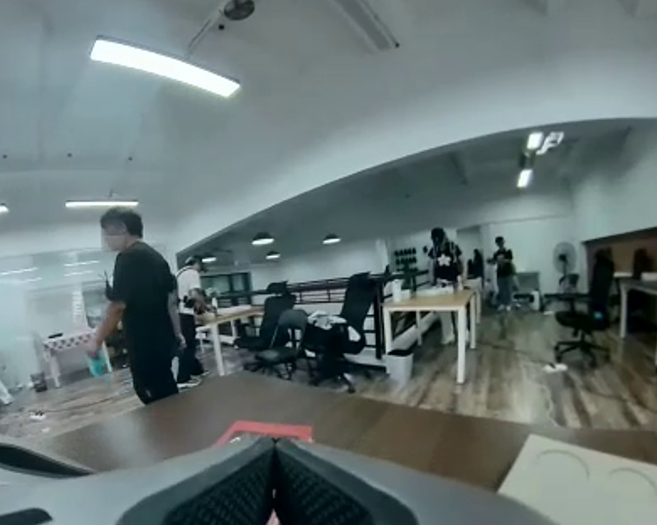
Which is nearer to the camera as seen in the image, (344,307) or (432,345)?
(344,307)

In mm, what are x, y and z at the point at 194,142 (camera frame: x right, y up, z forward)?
(-2101, 2101, 3799)

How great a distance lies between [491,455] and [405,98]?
2.853 meters

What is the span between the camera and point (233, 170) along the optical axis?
149.95 inches

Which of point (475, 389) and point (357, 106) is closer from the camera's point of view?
point (475, 389)

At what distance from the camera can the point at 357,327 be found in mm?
2421

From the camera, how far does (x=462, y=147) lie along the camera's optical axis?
2.277m

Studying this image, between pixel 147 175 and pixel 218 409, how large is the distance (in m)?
5.408

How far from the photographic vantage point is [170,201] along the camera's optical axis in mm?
4988

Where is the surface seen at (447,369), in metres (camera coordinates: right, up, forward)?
(1.251, -1.029, 2.410)

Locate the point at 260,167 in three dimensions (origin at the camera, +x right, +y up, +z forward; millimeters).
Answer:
(-914, 1370, 3513)

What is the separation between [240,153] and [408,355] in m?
3.518

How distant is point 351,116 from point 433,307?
210.7 cm

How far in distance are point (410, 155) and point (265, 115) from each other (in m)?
2.036

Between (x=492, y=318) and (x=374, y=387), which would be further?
(x=492, y=318)

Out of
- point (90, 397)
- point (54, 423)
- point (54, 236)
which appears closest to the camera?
point (54, 423)

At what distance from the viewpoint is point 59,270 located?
3.220 metres

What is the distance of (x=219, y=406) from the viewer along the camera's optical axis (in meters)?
0.569

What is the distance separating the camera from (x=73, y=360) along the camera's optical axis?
2889mm

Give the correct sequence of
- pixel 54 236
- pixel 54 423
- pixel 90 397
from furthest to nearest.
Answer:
1. pixel 54 236
2. pixel 90 397
3. pixel 54 423

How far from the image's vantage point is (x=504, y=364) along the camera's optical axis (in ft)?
7.668

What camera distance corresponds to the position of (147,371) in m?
1.067

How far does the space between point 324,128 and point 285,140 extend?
1.906 ft
